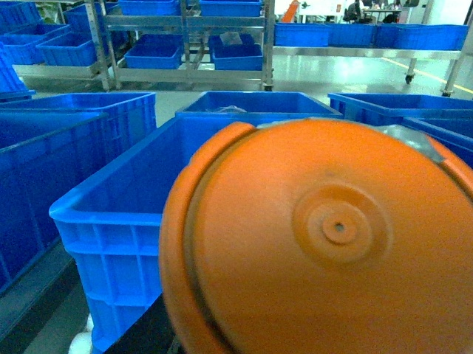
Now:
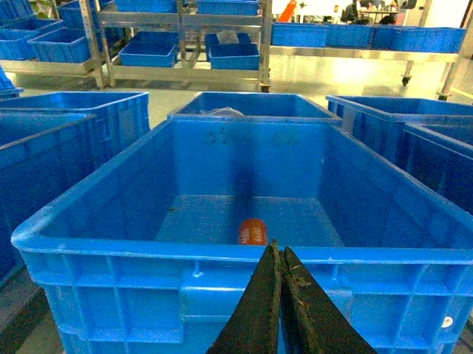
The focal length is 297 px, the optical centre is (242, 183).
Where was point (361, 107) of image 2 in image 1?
[361, 103]
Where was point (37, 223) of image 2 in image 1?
[69, 200]
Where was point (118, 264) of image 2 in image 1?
[140, 235]
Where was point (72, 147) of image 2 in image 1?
[86, 144]
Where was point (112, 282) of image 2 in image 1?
[135, 250]
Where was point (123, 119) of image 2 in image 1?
[132, 118]
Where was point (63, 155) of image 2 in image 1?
[78, 150]
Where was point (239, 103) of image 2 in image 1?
[243, 102]
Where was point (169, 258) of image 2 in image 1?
hidden
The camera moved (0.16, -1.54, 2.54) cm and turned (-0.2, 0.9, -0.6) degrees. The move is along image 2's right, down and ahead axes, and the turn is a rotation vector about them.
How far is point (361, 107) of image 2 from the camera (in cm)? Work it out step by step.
Same point in image 1: (361, 103)
Lens distortion: small
Corrected for the turn = (361, 103) rotated by (0.2, -0.9, 0.6) degrees = (357, 104)
Disparity in x = 357 - 361 = -4 px, too small to triangulate
Depth ≈ 72.1 cm
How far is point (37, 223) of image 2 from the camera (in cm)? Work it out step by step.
Same point in image 1: (69, 200)
Lens distortion: small
Corrected for the turn = (69, 200) rotated by (0.2, -0.9, 0.6) degrees = (63, 197)
Disparity in x = 63 - 37 = 26 px
Pixels from centre = 63 - 242 = -179 px
Depth = (focal length · move right - pixels from centre · move ahead) / disparity = (297 · 0.16 - (-179) · 2.54) / 26 = (47.52 - (-454.66)) / 26 = 502.18 / 26 = 19.3 cm
